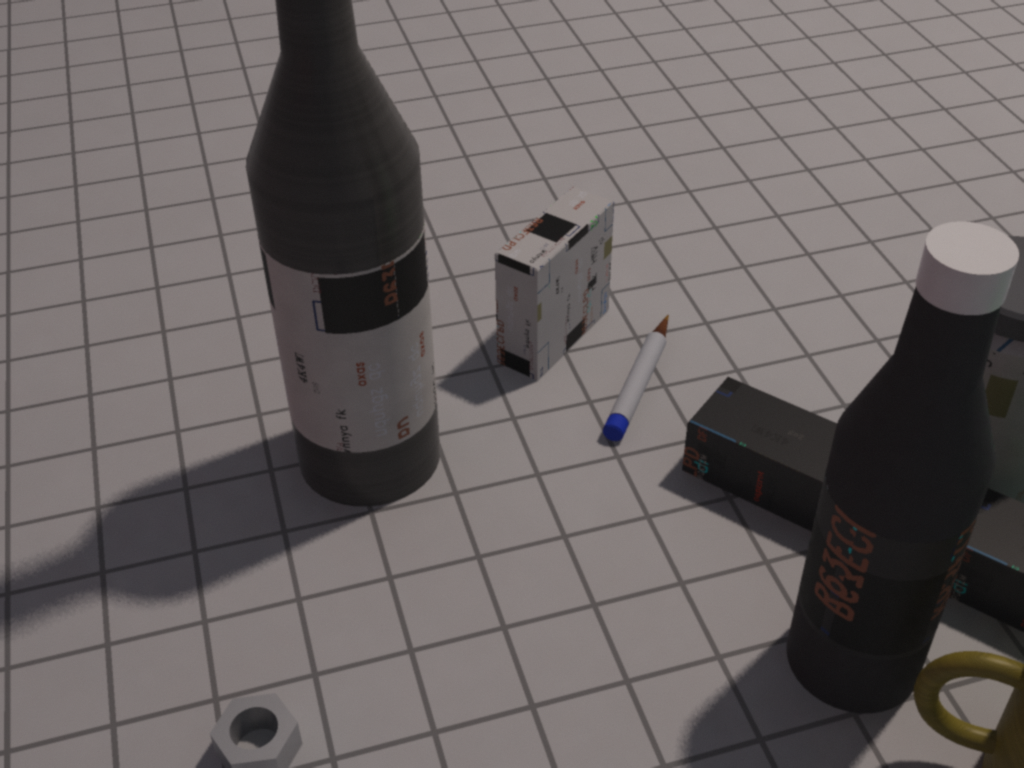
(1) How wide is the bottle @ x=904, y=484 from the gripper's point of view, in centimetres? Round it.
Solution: 6 centimeters.
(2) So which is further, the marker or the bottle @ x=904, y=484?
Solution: The marker.
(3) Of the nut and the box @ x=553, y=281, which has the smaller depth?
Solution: The nut.
